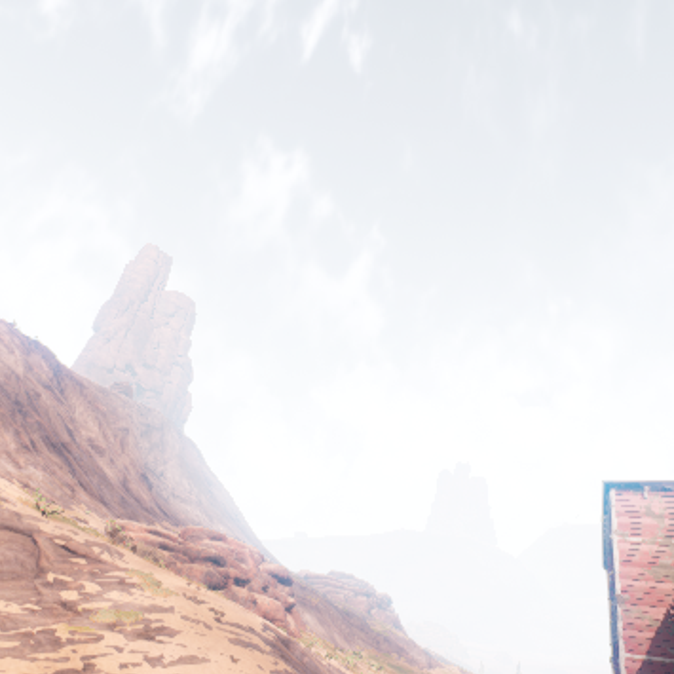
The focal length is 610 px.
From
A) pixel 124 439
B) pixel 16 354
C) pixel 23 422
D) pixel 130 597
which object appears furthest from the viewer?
pixel 124 439

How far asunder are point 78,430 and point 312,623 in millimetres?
25302

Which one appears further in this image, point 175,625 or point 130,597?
point 130,597

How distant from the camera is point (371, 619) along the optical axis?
210 ft

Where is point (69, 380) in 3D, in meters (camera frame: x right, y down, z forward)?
(-25.38, 4.39, 58.31)

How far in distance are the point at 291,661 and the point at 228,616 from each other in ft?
8.53

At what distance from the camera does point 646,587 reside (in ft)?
69.6

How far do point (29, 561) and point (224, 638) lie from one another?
6.92 metres

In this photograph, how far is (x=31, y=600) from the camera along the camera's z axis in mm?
17315

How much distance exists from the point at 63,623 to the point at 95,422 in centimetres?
4350

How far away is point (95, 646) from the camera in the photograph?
50.5 feet

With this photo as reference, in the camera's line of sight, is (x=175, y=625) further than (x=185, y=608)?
No

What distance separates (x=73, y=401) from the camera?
5626cm

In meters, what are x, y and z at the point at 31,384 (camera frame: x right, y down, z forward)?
(-21.09, 3.46, 42.49)

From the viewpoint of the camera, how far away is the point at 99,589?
18.7 meters

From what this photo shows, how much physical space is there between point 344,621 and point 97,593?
4470 cm

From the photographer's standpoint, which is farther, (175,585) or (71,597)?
(175,585)

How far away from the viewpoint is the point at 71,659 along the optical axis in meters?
14.6

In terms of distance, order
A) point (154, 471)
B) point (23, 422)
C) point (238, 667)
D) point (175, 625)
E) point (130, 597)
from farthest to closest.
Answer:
point (154, 471), point (23, 422), point (130, 597), point (175, 625), point (238, 667)

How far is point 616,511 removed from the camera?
22.9m

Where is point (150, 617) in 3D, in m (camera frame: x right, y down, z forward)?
(-5.42, 8.28, 17.59)

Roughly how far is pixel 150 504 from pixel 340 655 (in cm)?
2709

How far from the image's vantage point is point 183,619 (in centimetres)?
1812
